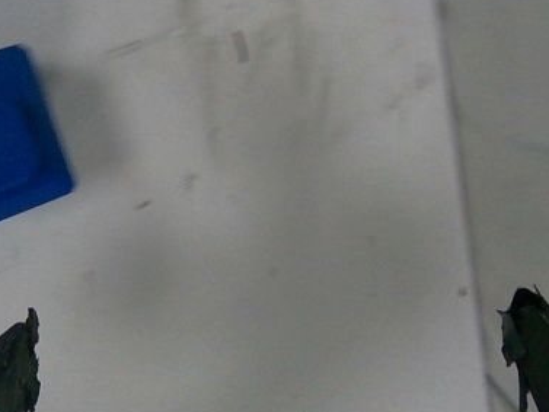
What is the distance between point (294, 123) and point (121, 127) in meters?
0.094

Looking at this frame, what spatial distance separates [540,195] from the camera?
1.025ft

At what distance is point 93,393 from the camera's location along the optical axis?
0.258m

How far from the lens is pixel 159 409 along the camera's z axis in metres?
0.280

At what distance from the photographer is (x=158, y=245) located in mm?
267

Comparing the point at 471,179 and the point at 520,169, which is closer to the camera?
the point at 520,169

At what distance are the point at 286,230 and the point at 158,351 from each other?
91mm

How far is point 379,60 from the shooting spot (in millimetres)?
329

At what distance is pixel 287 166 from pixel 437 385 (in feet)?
0.657

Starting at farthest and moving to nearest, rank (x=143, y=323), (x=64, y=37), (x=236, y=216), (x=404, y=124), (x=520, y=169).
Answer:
(x=404, y=124), (x=520, y=169), (x=236, y=216), (x=143, y=323), (x=64, y=37)

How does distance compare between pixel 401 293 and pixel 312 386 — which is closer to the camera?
pixel 312 386

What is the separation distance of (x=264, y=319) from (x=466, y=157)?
149mm

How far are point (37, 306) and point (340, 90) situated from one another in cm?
18.8

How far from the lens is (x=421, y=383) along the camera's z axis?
39.4cm

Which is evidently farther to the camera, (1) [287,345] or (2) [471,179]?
(2) [471,179]

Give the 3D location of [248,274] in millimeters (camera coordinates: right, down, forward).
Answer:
(-14, 35, 299)

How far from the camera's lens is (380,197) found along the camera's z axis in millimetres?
345

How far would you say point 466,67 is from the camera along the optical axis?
1.048 ft

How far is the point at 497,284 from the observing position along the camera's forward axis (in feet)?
1.205

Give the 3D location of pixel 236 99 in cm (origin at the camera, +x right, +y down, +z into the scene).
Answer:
(-1.9, -5.1, 27.9)

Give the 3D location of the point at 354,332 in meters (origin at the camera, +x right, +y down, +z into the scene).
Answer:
(0.046, 0.075, 0.351)

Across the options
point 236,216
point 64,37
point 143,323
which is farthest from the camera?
point 236,216

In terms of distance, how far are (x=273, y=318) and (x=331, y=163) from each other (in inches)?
3.49
